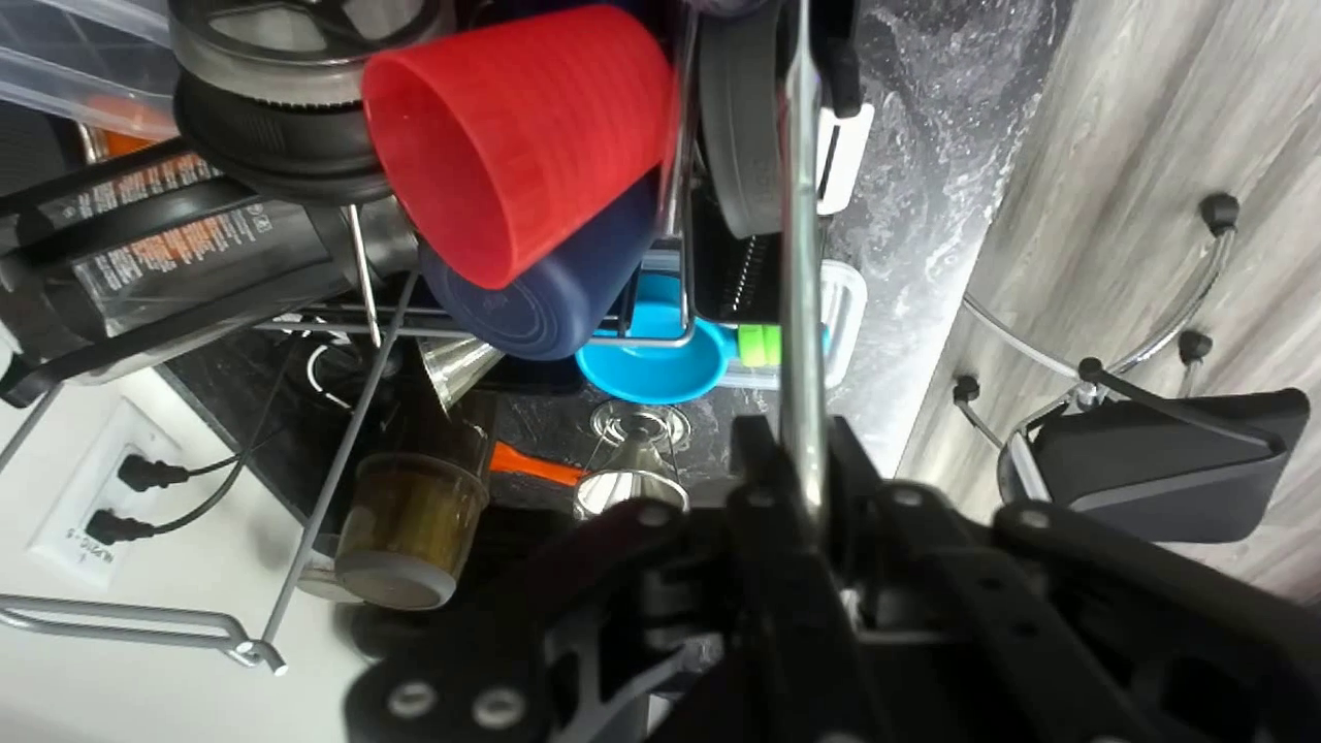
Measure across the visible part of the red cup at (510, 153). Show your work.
Real size ≈ 10.0 cm
Edge pixels: (390, 182), (667, 117)
Apparent size = sqrt((667 - 390)^2 + (182 - 117)^2) = 285 px
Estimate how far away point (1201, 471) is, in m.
1.238
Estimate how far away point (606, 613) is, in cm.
10.4
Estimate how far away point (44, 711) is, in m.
0.556
